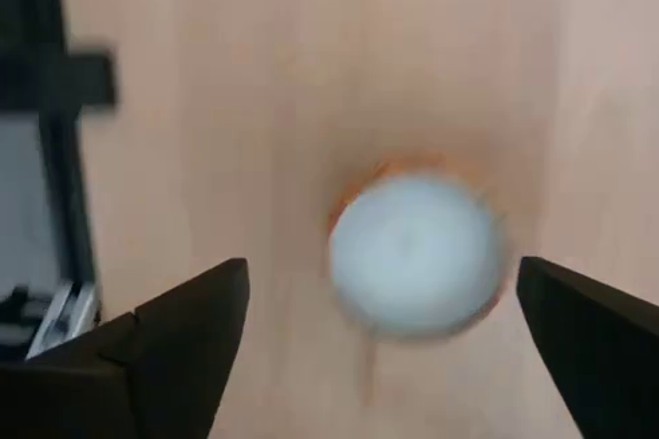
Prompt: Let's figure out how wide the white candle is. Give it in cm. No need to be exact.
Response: It measures about 6 centimetres.

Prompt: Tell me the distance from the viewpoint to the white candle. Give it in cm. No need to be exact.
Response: Its depth is about 14 centimetres.

